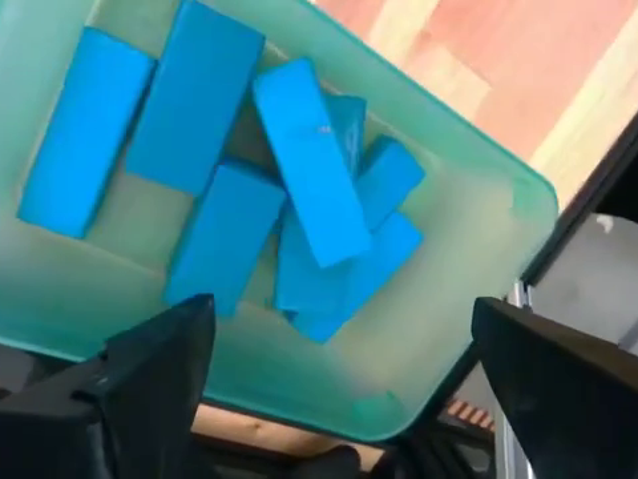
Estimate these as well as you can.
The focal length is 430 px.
> If the blue block at 108,73 were exchanged with the blue rectangular bar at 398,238, would the blue block at 108,73 have to travel leftward in the camera's view?
Options: no | yes
no
> Which way should a wrist camera swing, left or right, to re-center its view from the blue rectangular bar to the blue block at 108,73?
Options: left | right
left
> If a grasp were aimed at the exact centre of this view, on which side of the translucent teal plastic tray at 35,290 would the gripper close, left or right?
Options: left | right
right
> Suppose the wrist-camera picture is spun 180 degrees. Of the blue rectangular bar or the blue block at 108,73, which ends up closer to the image's top?
Options: the blue block | the blue rectangular bar
the blue rectangular bar
